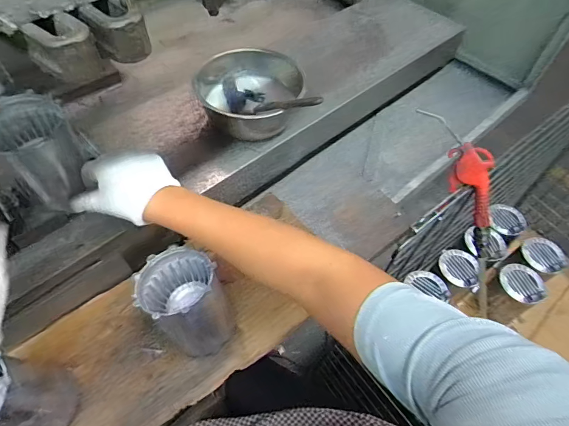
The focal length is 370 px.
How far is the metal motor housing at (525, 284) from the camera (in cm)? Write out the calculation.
Endpoints: (500, 283), (544, 283)
Real span ≈ 9.3 cm
Apparent span = 544 - 500 = 44 px
Depth = focal length × real span / apparent span = 370 × 9.3 / 44 = 78.2 cm
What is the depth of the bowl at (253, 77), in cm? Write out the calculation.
Endpoints: (194, 91), (305, 91)
Real span ≈ 19.7 cm
Apparent span = 305 - 194 = 111 px
Depth = focal length × real span / apparent span = 370 × 19.7 / 111 = 65.7 cm
